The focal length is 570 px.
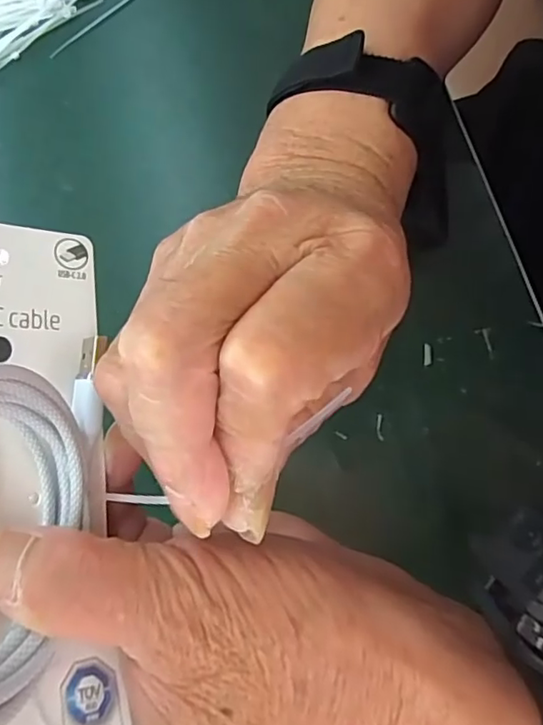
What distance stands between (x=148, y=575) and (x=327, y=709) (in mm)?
61

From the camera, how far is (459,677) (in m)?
0.20

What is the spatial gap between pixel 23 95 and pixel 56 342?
202 mm

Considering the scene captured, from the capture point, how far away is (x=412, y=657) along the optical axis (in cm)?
19.4

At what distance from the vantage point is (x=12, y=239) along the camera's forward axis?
0.20 metres

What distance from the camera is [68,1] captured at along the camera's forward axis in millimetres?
301

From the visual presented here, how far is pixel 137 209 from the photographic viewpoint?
0.31 meters

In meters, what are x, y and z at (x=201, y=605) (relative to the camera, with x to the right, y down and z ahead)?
(-0.021, 0.063, 0.172)

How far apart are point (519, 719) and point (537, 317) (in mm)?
174

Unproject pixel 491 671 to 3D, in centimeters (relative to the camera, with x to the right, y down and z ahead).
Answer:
(6.3, 8.8, 21.1)

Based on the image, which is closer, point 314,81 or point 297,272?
point 297,272

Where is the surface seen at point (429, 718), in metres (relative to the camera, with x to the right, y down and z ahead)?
(0.041, 0.094, 0.194)

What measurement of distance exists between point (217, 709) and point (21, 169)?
10.71 inches

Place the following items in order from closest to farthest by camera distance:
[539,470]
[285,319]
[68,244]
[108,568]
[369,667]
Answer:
[285,319], [108,568], [369,667], [68,244], [539,470]

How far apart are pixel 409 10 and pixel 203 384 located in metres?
0.20

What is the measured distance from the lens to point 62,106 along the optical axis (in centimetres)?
30.5

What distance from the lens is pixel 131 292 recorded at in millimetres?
307

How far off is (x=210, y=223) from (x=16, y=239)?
0.289ft

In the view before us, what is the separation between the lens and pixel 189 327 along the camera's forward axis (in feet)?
0.41

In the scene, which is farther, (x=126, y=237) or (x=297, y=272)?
(x=126, y=237)

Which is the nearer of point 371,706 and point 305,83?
point 371,706

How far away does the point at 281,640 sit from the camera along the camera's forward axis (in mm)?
177

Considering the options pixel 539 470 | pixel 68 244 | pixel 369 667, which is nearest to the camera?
pixel 369 667
